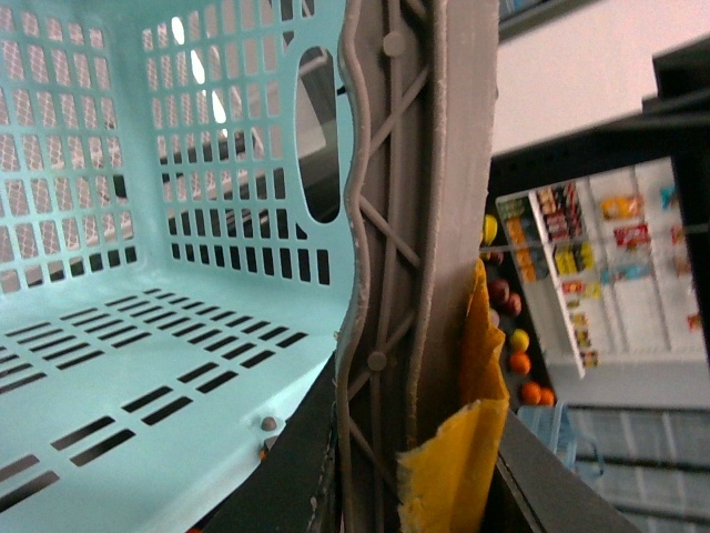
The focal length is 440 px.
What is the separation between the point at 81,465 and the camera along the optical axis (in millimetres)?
178

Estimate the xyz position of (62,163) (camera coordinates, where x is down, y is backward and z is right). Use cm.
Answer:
(-7.4, -30.0, -20.0)

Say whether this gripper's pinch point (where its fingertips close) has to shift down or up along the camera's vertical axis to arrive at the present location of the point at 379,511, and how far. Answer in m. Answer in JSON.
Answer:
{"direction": "down", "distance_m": 0.022}

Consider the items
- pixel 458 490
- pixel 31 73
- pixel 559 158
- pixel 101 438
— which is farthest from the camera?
pixel 559 158

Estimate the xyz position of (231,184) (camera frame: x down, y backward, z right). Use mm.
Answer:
(-63, -322, -90)

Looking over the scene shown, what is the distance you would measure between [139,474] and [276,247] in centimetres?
17.9

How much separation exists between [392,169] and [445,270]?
1.9cm

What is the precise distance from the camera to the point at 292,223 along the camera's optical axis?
0.307m

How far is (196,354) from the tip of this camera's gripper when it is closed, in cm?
18.6

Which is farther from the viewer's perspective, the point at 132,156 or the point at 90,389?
the point at 132,156

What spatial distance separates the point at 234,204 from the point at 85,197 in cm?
10.7

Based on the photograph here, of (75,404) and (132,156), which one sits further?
(132,156)

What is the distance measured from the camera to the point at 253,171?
310 mm

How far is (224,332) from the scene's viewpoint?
0.281 metres

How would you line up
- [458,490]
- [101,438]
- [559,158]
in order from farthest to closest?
[559,158], [101,438], [458,490]

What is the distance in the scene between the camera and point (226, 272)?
0.343 meters

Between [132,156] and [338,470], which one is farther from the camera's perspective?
[132,156]

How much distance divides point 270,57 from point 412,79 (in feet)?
0.765

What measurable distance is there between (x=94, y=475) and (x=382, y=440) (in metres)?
0.151

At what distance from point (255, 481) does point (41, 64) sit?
327 mm

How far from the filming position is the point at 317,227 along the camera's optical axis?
0.299 m

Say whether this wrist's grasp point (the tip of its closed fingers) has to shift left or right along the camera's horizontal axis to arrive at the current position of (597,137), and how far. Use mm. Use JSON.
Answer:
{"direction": "right", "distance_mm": 325}

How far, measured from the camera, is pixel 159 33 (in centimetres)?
30.1

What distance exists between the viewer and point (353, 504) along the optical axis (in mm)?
78

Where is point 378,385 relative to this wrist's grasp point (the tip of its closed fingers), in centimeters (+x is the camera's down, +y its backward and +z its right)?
(-0.1, 2.5, -0.5)

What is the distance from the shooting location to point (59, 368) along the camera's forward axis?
0.242 meters

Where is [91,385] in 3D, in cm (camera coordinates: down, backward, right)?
(5.9, -22.7, -13.6)
